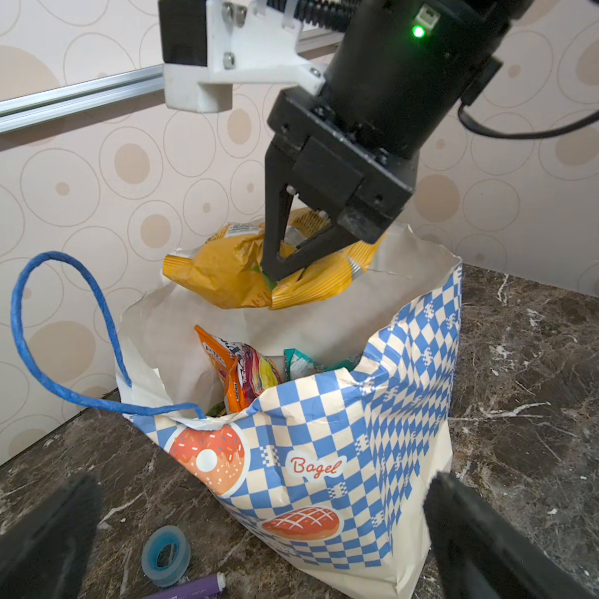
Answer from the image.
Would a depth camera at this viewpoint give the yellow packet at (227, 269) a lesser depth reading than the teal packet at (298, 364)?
yes

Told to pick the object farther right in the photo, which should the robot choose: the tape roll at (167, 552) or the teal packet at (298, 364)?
the teal packet

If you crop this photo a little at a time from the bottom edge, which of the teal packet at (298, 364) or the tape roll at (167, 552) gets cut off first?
the tape roll

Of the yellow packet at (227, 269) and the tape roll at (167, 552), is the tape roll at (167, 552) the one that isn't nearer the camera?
yes

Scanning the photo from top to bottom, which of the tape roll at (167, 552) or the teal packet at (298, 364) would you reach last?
the tape roll

